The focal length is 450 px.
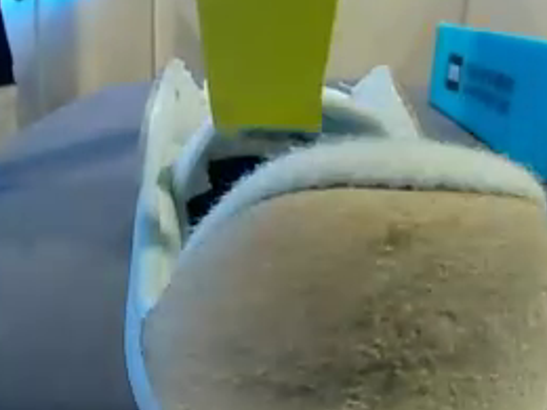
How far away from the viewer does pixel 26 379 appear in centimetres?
16.5

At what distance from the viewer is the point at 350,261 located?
0.050 metres

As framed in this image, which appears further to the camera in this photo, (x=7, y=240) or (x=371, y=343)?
(x=7, y=240)

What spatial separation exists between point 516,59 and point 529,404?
0.466 meters

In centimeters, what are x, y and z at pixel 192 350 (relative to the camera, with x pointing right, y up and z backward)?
(-1.1, -1.9, -5.6)

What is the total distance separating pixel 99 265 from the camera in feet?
0.814

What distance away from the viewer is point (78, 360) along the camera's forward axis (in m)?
0.177

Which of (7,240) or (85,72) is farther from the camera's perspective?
(85,72)

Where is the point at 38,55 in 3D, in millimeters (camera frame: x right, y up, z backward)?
(-1107, 734, -1797)

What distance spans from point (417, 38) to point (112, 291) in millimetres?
1718

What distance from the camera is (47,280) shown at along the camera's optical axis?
0.236 m

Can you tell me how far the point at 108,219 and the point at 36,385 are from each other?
15.8cm

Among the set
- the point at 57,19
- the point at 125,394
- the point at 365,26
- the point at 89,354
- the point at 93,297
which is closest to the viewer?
the point at 125,394

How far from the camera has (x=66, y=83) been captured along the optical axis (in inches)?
76.75

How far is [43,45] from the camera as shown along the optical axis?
70.62 inches

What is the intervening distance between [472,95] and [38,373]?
0.558 metres

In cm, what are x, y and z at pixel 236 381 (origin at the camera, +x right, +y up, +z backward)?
(-0.5, -2.2, -5.4)

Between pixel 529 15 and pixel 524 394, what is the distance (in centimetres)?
197.9

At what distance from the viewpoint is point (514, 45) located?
1.365 ft

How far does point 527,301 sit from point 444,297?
0.044ft

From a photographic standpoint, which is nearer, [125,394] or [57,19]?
[125,394]

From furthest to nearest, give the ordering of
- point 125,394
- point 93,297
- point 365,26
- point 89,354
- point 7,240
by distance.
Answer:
1. point 365,26
2. point 7,240
3. point 93,297
4. point 89,354
5. point 125,394

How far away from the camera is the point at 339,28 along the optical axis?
1.616 metres
